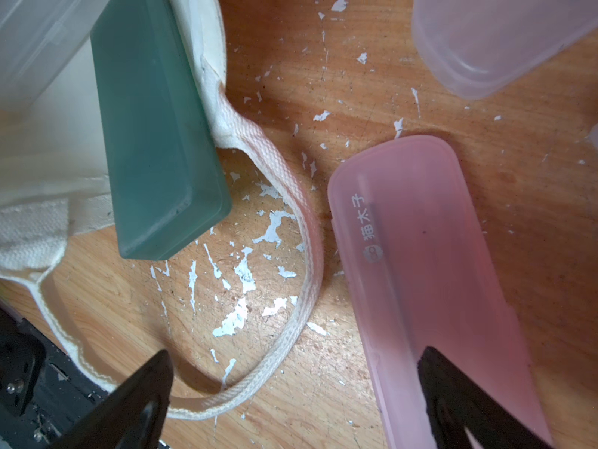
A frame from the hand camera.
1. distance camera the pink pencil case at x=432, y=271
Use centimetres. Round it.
15 centimetres
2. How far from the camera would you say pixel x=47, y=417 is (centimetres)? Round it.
25 centimetres
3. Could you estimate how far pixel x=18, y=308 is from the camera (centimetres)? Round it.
28 centimetres
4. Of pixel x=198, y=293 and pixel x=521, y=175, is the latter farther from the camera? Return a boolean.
false
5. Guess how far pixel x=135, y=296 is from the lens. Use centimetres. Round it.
23 centimetres
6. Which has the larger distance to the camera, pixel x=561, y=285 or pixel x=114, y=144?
pixel x=114, y=144
